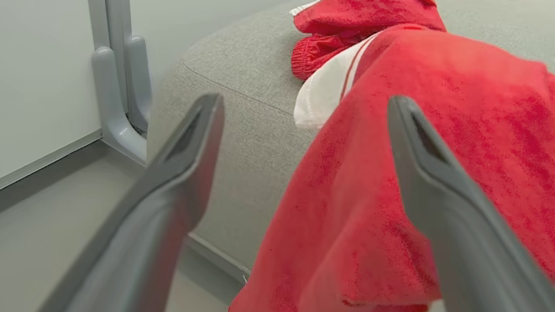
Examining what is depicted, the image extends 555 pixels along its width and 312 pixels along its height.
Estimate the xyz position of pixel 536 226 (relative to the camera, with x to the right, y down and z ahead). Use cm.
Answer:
(6.9, 1.9, 11.0)

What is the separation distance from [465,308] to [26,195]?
0.80 m

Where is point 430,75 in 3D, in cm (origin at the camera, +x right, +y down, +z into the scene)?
(5.1, -2.7, 13.2)

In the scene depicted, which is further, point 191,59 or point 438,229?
point 191,59

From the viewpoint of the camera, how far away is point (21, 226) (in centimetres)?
67.5

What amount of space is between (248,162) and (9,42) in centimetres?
39.3

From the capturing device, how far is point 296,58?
40.8 cm

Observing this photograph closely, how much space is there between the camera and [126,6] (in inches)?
26.83

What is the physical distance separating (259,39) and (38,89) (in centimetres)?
36.9

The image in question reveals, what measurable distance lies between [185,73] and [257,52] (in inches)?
3.53

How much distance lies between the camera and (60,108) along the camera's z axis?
0.67m

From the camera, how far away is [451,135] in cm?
12.7

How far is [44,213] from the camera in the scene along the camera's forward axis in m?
0.70

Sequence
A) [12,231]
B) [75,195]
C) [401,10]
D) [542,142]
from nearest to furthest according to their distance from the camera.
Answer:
[542,142], [401,10], [12,231], [75,195]

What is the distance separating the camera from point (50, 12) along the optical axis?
57.8 centimetres

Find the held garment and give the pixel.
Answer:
[469,164]

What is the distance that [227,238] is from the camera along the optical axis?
1.669ft

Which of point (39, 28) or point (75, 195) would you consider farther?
point (75, 195)
